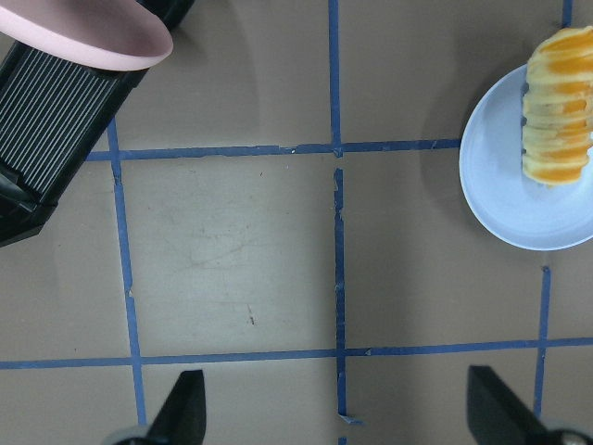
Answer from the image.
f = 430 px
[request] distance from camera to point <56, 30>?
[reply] around 289 mm
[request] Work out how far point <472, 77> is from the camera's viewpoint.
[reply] around 456 mm
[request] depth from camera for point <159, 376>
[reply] around 511 mm
